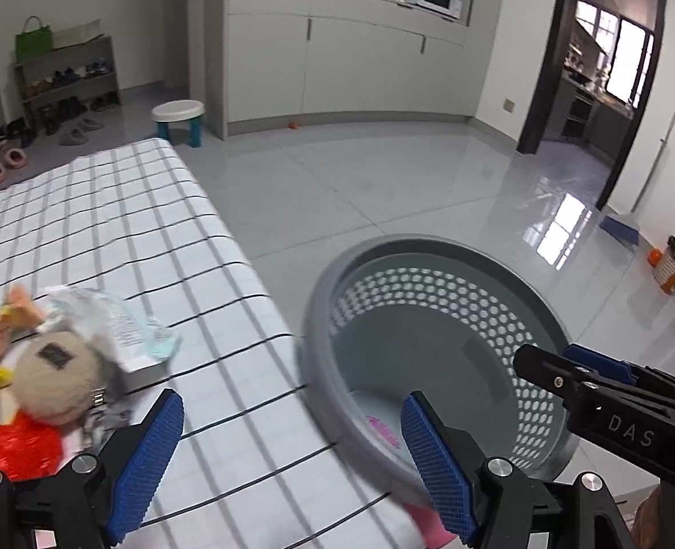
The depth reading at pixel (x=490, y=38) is 2.07 m.
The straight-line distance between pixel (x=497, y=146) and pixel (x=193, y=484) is 2.76 m.
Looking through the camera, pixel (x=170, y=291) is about 0.28 m away.
